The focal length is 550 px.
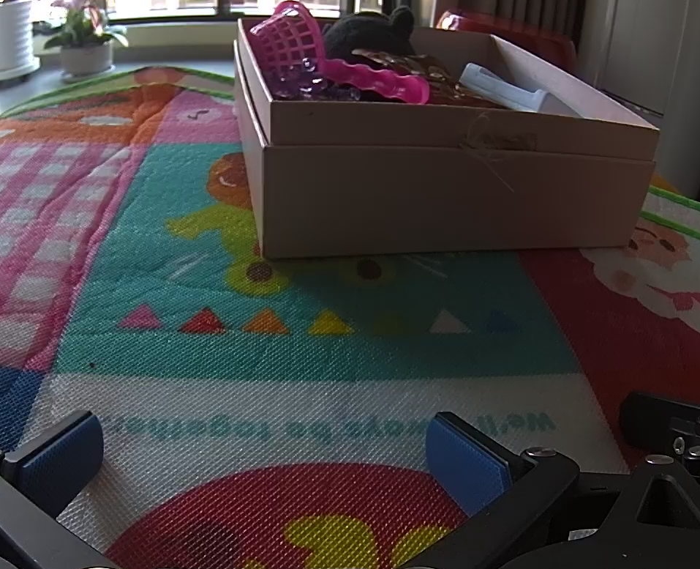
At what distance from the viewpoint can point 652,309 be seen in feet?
0.777

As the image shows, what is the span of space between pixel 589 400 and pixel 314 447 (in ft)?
0.335

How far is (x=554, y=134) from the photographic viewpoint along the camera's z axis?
22.5 centimetres

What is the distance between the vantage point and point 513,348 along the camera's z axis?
0.661ft

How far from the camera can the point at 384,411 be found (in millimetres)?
169

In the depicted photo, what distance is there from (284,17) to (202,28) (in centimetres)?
257.5

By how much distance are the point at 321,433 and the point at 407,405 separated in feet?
0.099

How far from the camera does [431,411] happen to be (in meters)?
0.172

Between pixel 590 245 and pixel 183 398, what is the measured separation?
0.215 meters

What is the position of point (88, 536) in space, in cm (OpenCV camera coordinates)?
(-6.4, 6.5, 11.8)

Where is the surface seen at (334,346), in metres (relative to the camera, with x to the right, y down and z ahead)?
(-0.005, 0.022, 0.191)

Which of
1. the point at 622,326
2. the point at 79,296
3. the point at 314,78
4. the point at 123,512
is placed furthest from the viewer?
the point at 314,78

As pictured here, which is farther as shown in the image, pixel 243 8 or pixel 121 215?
pixel 243 8

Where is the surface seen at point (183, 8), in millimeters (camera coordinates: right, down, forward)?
(-835, -1480, 2577)

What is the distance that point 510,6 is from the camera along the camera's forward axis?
3.327 feet

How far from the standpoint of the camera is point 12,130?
1.051 feet

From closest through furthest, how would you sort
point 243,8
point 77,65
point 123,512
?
point 123,512 < point 77,65 < point 243,8

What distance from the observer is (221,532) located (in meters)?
0.128

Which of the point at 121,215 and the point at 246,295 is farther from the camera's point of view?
the point at 121,215

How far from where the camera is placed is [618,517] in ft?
0.244

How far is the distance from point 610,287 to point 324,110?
15.9cm

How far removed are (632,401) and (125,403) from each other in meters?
0.165

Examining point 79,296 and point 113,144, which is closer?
point 79,296
